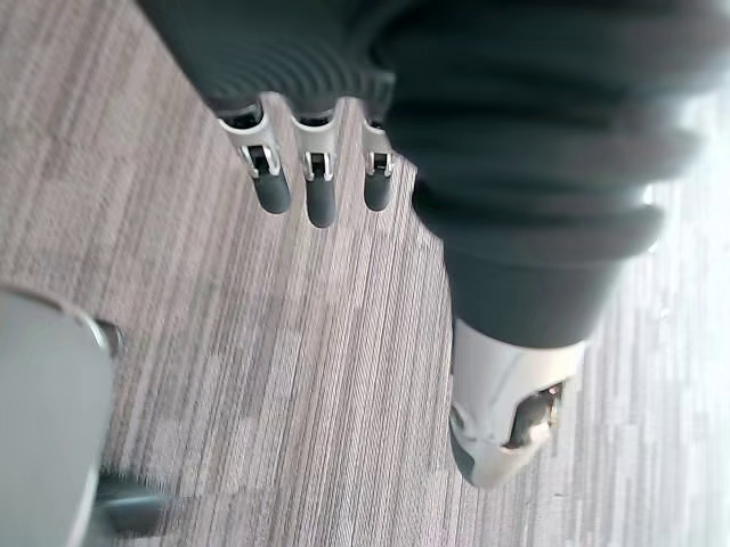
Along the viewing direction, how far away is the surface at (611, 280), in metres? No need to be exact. Roughly 0.07 metres
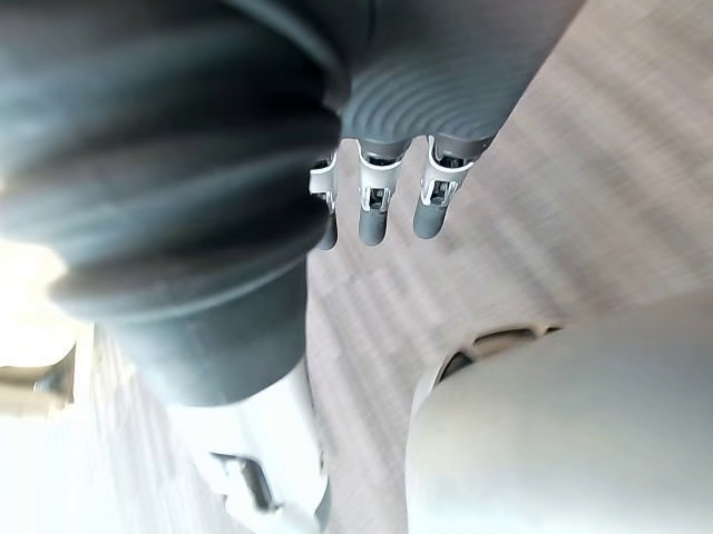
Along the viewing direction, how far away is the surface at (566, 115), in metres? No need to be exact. Roughly 0.50 metres
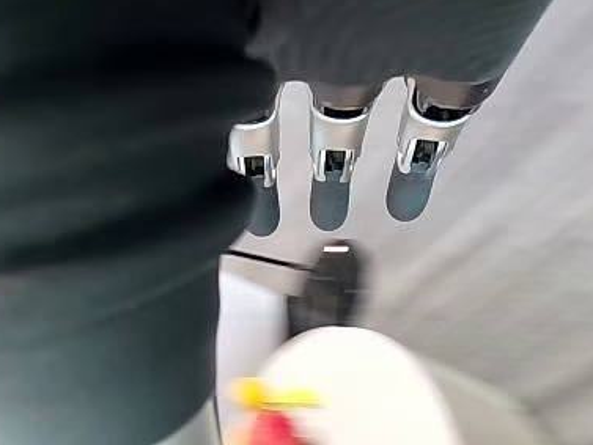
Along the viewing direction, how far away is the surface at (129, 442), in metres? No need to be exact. Roughly 0.07 metres
